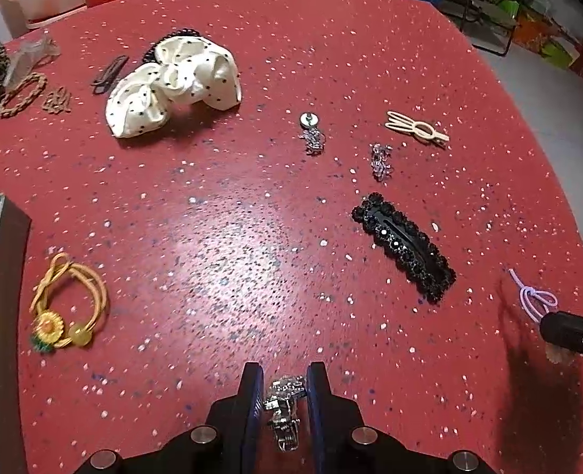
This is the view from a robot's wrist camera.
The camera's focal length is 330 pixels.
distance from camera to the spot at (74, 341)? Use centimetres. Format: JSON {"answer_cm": 14.5}
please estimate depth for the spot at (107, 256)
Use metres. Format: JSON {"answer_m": 0.176}
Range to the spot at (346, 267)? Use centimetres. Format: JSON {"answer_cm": 19.6}
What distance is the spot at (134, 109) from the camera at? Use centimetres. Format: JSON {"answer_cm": 19.3}
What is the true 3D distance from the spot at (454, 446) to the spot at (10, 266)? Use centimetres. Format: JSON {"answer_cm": 30.6}
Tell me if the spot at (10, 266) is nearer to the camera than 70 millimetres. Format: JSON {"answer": false}
